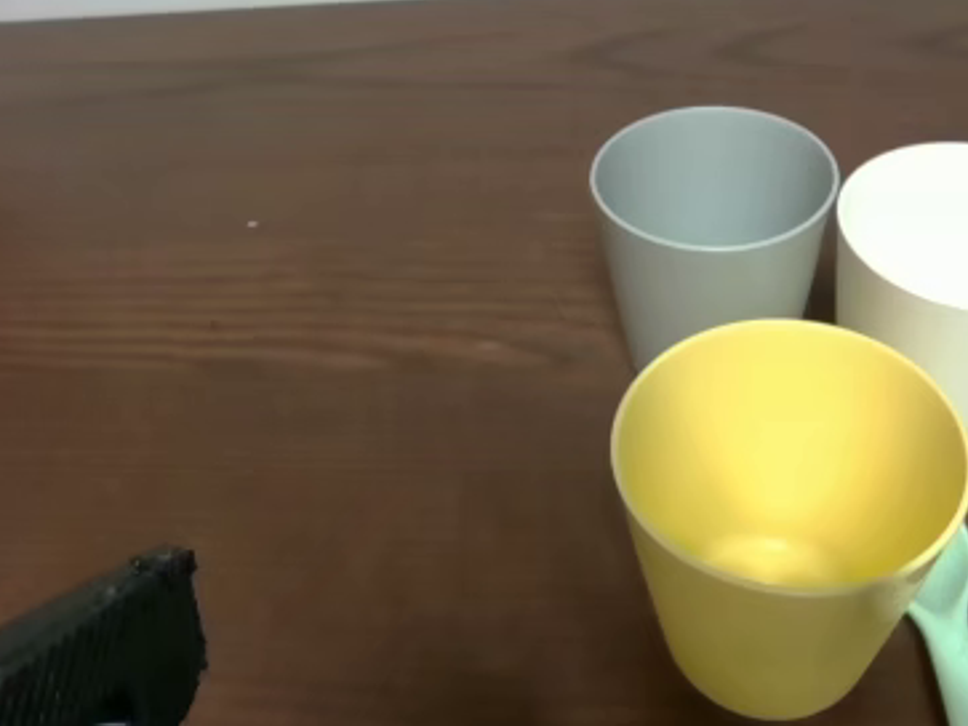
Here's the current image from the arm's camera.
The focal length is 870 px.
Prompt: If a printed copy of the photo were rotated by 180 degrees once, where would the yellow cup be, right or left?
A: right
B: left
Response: B: left

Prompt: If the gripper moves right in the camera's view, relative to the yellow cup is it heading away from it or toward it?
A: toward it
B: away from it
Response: A: toward it

